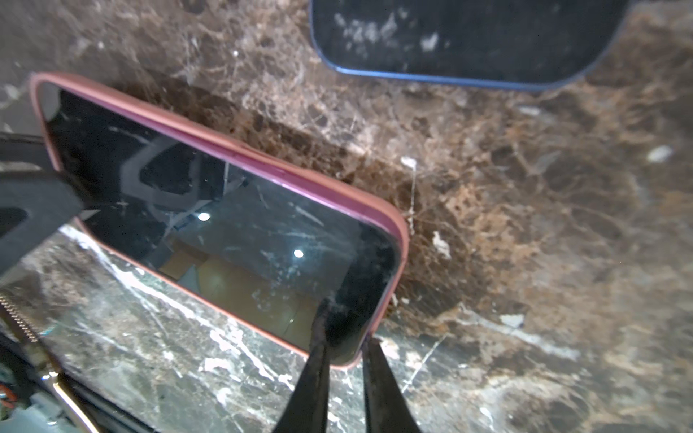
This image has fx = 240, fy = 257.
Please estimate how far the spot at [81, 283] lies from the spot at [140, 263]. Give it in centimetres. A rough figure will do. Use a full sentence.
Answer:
The Euclidean distance from the spot at [81, 283] to the spot at [140, 263] measures 9 cm.
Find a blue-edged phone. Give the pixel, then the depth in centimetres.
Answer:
[468, 37], 6 cm
